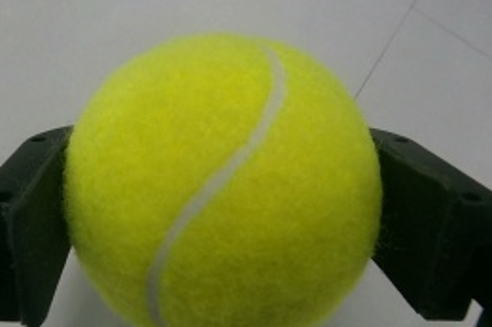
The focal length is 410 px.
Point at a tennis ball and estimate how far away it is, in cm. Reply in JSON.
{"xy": [224, 189], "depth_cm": 7.3}
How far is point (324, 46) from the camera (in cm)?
15.5
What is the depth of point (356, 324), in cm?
13.3
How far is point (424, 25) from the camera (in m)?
0.162
